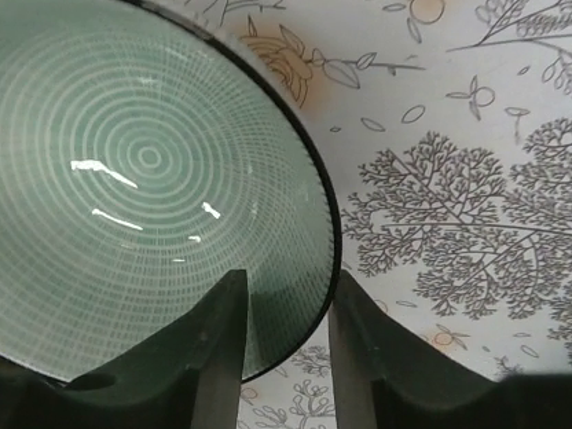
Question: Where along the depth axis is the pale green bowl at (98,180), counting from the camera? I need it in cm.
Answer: about 16.1 cm

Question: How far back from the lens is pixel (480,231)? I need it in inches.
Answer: about 7.0 in

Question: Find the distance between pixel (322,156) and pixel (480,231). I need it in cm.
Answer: about 5.8 cm

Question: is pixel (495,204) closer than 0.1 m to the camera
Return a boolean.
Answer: false

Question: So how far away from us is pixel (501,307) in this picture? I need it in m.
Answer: about 0.193 m

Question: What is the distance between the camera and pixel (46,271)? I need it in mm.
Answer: about 157 mm

